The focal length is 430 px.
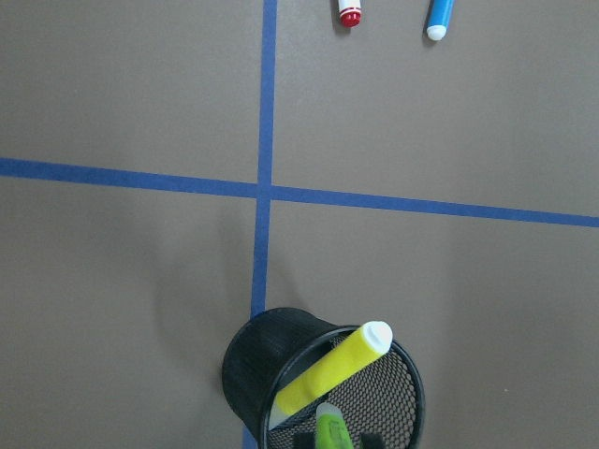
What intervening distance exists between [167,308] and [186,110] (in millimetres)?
127

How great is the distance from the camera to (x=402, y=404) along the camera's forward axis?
236mm

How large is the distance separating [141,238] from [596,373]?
435 mm

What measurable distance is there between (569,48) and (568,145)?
0.319 ft

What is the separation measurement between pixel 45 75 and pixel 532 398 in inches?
17.70

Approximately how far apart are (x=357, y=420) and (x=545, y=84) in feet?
1.145

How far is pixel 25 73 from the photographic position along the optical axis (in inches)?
9.71

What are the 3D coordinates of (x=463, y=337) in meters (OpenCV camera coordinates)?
(0.135, 0.095, 0.357)

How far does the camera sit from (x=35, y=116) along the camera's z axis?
0.248 metres

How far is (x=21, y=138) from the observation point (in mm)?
245

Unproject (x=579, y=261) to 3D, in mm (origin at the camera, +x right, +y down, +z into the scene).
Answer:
(269, 37, 413)

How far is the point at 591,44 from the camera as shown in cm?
43.5

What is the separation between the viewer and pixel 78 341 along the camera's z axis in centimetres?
25.1

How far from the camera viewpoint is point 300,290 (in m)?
0.305

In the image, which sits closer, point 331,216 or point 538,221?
point 331,216

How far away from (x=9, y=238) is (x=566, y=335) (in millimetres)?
452

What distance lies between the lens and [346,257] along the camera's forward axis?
319mm

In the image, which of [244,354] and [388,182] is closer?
[244,354]

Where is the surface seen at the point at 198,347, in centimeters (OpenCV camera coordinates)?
(-6.5, 8.0, 27.7)

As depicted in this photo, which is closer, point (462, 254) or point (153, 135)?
point (153, 135)

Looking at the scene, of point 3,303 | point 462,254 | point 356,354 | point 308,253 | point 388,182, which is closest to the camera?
point 356,354

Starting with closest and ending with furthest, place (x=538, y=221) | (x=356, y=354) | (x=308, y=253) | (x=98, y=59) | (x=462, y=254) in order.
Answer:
1. (x=356, y=354)
2. (x=98, y=59)
3. (x=308, y=253)
4. (x=462, y=254)
5. (x=538, y=221)

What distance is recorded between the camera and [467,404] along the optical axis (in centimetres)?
35.6
